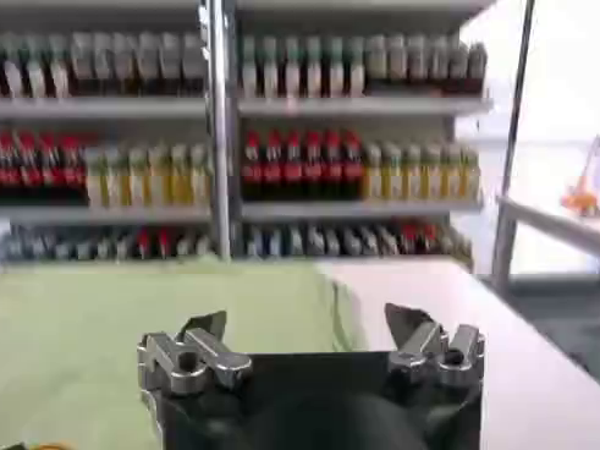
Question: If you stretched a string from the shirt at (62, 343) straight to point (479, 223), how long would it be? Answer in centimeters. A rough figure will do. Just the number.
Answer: 201

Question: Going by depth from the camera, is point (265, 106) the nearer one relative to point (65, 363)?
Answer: No

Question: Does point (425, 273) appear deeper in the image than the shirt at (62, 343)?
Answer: Yes

